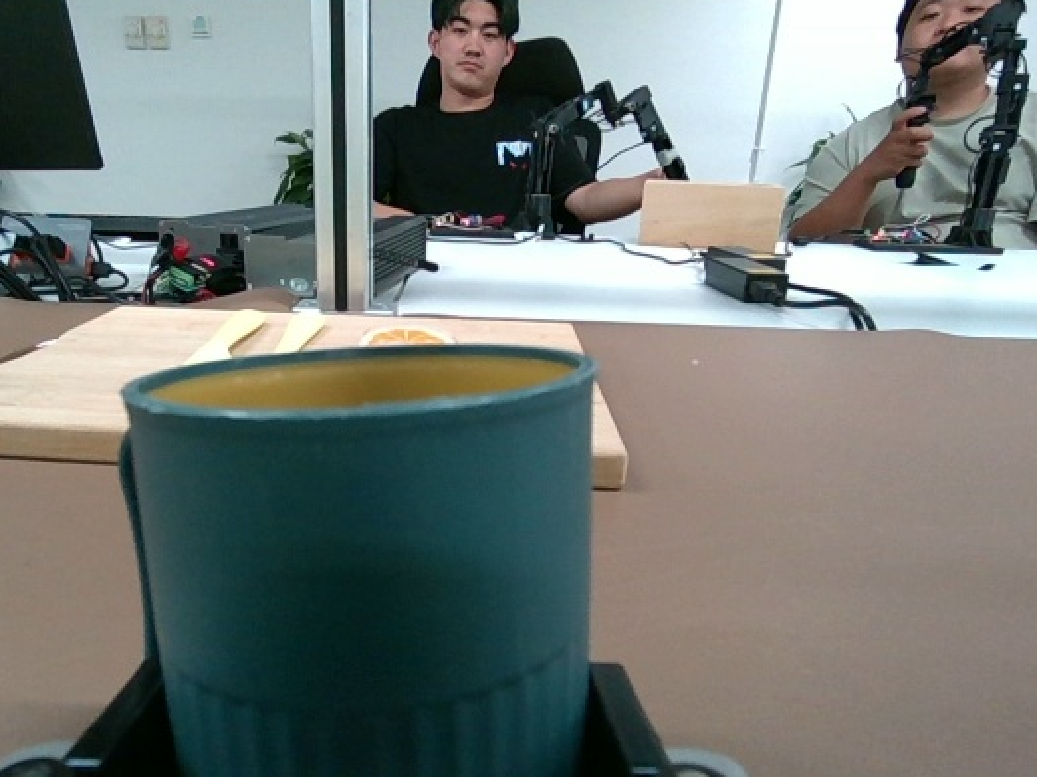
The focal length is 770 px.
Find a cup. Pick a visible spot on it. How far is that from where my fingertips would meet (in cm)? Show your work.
Where the fingertips would meet: pixel (384, 715), depth ≈ 16.4 cm
Cup: pixel (365, 595), depth ≈ 9.5 cm
Ahead = object depth - fingertip depth = 9.5 - 16.4 = -6.9 cm
Right of the fingertips ≈ 0.2 cm
Down from the fingertips ≈ -4.1 cm
Distance = √(ahead² + right² + down²) = √((-6.9)² + 0.2² + (-4.1)²) = 8.0 cm
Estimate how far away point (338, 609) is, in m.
0.095
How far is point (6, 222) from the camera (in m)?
0.749
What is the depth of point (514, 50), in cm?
177.8
